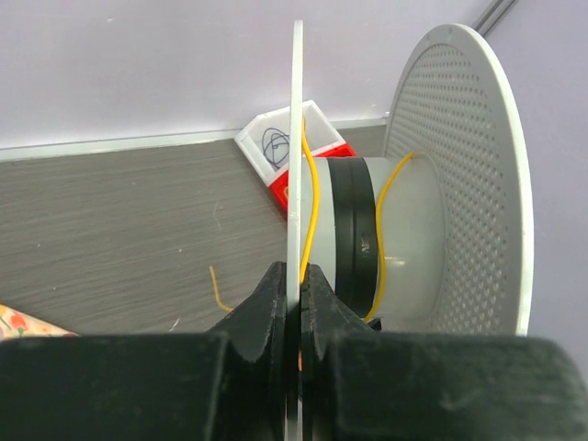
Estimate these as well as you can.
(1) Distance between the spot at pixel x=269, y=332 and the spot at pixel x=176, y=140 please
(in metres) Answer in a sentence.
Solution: A straight line from the spot at pixel x=269, y=332 to the spot at pixel x=176, y=140 would be 0.740 m long.
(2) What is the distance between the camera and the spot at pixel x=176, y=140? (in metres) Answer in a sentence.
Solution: In this image, the depth of the spot at pixel x=176, y=140 is roughly 0.766 m.
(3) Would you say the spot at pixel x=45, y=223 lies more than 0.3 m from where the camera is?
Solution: yes
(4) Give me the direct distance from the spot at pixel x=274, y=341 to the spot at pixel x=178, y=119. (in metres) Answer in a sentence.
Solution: A straight line from the spot at pixel x=274, y=341 to the spot at pixel x=178, y=119 would be 0.738 m long.
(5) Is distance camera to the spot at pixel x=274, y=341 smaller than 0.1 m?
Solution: yes
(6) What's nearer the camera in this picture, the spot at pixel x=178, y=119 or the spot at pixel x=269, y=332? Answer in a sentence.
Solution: Comparing the spot at pixel x=178, y=119 with the spot at pixel x=269, y=332, the nearer to the camera is the spot at pixel x=269, y=332.
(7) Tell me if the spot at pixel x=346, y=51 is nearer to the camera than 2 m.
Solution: yes
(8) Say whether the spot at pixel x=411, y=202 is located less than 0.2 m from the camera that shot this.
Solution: yes
